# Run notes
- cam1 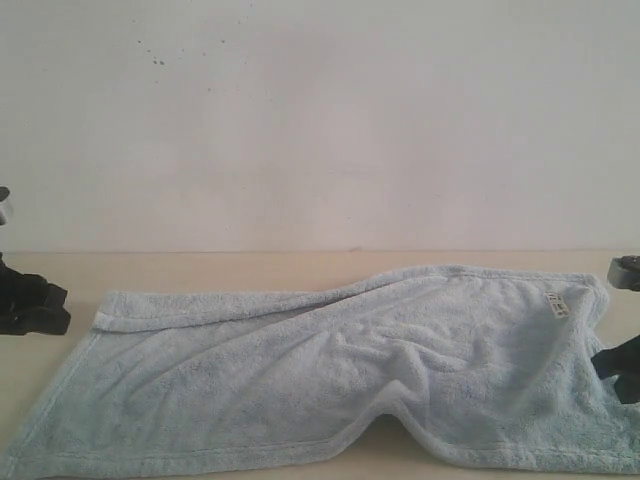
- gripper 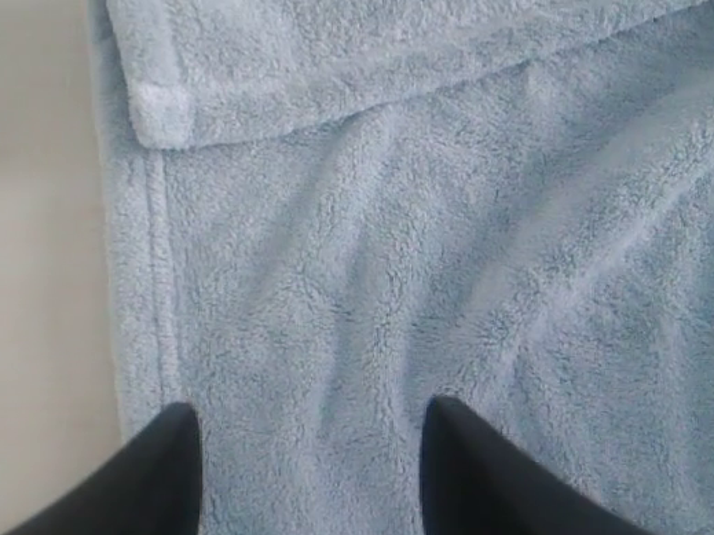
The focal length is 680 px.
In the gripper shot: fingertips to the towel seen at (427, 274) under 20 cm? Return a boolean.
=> true
